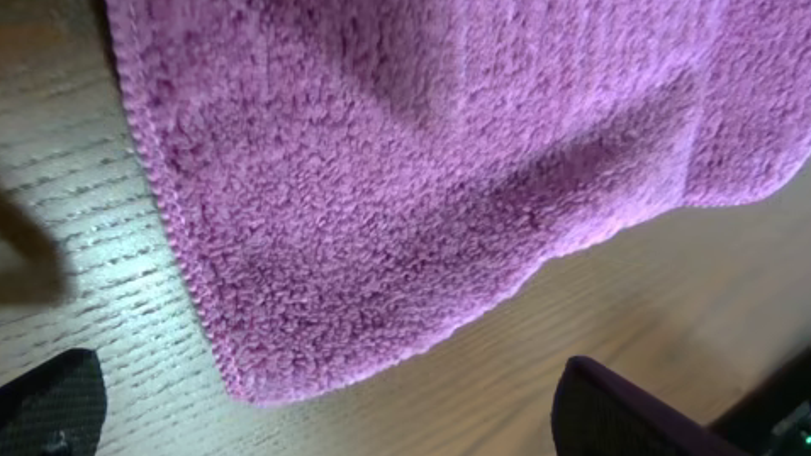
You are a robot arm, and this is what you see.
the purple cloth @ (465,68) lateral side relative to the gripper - right
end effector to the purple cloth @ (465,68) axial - 0.045 m
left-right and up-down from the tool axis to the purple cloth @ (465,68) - right: 0.030 m, up: 0.043 m
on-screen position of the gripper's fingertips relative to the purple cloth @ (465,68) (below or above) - below
